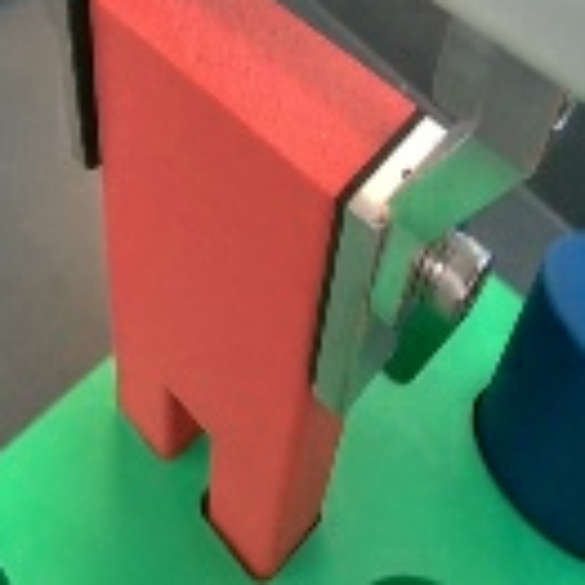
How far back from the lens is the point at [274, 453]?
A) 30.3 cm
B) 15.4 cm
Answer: B) 15.4 cm
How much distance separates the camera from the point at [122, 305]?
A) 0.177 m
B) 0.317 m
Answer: A) 0.177 m
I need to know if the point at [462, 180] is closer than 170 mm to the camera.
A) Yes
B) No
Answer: A) Yes
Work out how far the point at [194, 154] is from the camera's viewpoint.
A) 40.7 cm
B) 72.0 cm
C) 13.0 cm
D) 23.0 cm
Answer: C) 13.0 cm
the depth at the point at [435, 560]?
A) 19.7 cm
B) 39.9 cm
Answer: A) 19.7 cm
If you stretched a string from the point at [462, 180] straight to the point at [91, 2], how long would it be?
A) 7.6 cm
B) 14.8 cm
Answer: A) 7.6 cm
